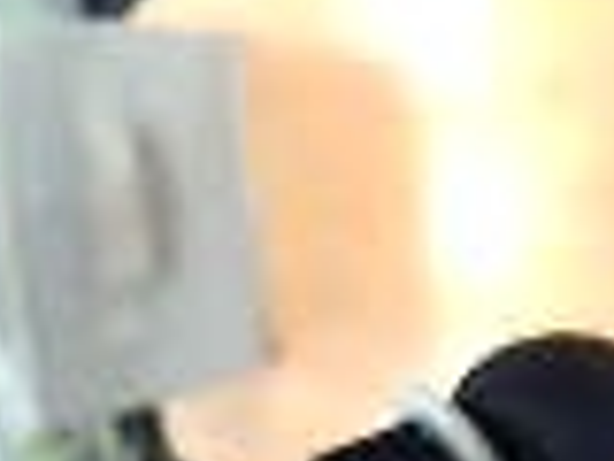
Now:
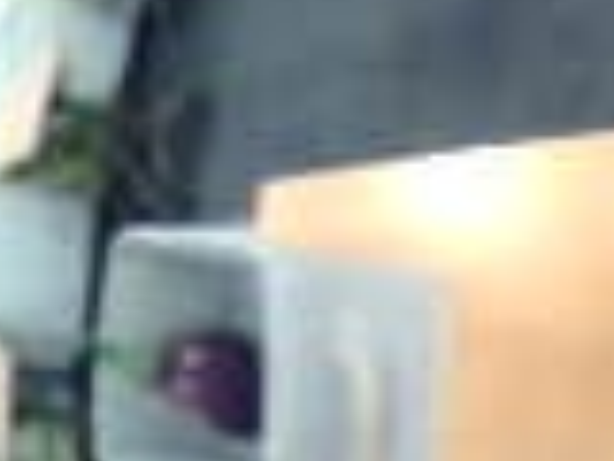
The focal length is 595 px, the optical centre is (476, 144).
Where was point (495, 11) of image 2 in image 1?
out of view
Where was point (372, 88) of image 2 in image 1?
out of view
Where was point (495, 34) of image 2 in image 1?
out of view
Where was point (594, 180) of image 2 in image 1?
out of view
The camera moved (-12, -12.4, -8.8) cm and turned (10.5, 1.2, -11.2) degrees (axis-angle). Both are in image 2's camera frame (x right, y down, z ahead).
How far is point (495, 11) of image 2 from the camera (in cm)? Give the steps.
Same point in image 1: out of view, so can't triangulate
Depth: about 146.5 cm
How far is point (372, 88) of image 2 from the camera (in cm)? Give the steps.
Same point in image 1: out of view, so can't triangulate
Depth: about 164.8 cm
